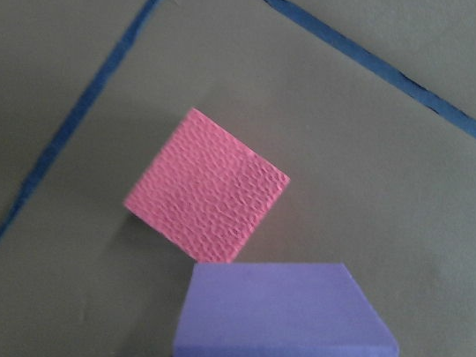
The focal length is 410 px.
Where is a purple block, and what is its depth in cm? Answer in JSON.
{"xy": [278, 316], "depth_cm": 12.4}
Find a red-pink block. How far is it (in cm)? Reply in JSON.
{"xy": [208, 197], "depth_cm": 20.2}
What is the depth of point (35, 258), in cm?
26.6
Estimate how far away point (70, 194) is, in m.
0.268
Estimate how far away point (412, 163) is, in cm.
26.1
